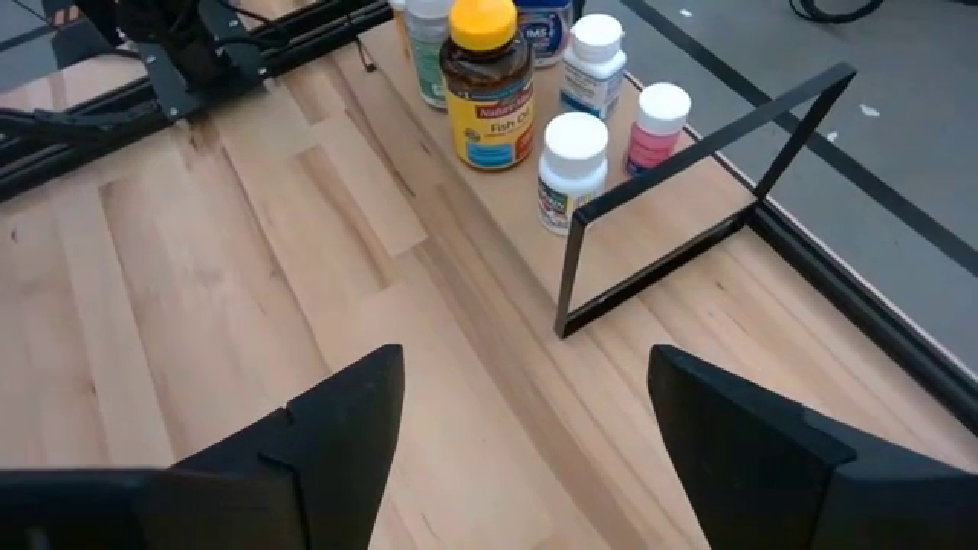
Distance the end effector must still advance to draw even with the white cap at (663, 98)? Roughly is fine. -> The white cap at (663, 98): 30 cm.
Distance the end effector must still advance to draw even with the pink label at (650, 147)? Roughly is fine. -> The pink label at (650, 147): 31 cm.
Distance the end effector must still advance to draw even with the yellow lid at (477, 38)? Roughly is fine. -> The yellow lid at (477, 38): 28 cm.
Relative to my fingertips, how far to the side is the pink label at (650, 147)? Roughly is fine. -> Approximately 12 cm right.
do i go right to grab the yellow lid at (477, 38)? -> no
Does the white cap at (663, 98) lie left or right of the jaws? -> My answer: right.
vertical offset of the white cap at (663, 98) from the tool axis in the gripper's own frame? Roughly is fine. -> For the arm to point straight at the white cap at (663, 98), its up/down shift in the gripper frame is 5 cm up.
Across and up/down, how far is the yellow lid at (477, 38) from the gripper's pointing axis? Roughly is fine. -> It's 2 cm left and 9 cm up in the gripper's frame.
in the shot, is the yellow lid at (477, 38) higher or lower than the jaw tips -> In the shot, the yellow lid at (477, 38) appears higher than the jaw tips.
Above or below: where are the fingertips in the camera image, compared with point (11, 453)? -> The fingertips appear above point (11, 453) in the camera image.
